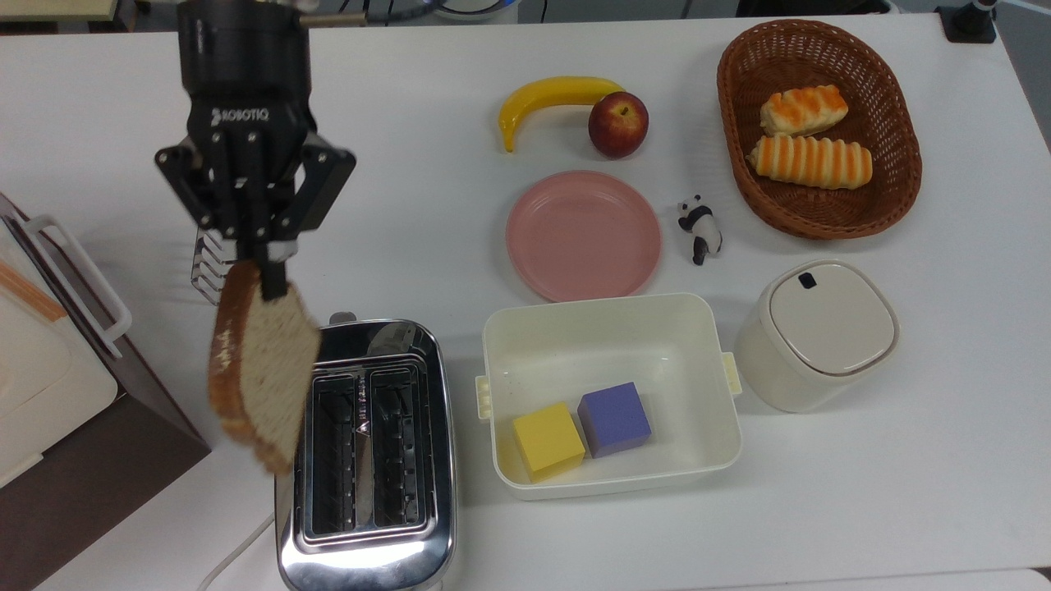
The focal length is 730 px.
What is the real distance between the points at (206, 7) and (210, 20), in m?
0.007
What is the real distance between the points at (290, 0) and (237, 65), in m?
0.054
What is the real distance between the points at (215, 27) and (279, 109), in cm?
5.4
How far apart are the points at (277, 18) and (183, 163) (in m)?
0.111
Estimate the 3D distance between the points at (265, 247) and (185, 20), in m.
0.135
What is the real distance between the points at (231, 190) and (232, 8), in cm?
10.5
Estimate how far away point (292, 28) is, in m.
0.427
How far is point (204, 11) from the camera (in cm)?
40.6
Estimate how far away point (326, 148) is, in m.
0.434
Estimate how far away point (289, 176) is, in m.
0.452
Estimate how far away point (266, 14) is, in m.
0.413
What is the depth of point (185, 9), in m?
0.411
